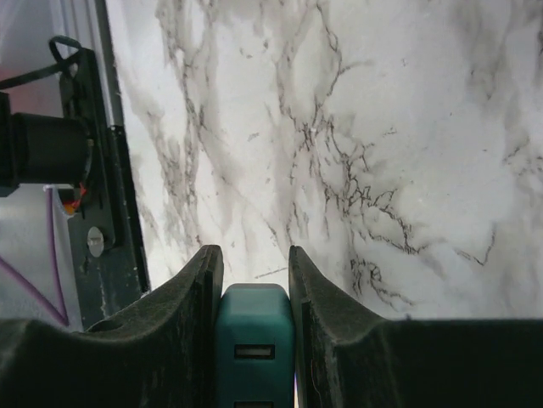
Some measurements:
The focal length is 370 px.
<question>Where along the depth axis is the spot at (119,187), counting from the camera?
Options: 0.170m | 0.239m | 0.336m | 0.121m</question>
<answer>0.336m</answer>
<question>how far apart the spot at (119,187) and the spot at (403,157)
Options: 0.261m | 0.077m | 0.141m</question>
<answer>0.261m</answer>
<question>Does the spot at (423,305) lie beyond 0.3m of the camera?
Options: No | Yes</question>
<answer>No</answer>
